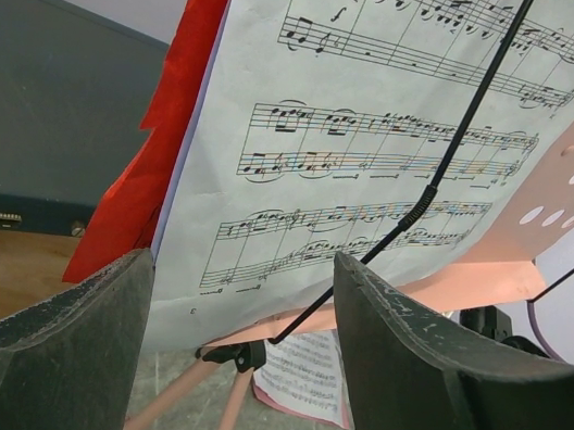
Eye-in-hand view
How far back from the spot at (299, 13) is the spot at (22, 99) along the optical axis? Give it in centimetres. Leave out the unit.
24
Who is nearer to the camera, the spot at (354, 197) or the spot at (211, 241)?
spot at (211, 241)
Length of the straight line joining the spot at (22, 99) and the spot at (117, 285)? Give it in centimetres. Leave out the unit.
32
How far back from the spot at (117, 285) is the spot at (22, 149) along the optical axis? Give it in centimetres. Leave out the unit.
22
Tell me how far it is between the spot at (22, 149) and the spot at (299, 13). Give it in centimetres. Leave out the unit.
29
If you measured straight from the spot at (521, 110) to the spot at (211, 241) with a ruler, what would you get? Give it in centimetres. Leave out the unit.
15
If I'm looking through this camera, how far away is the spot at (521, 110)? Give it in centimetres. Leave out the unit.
21
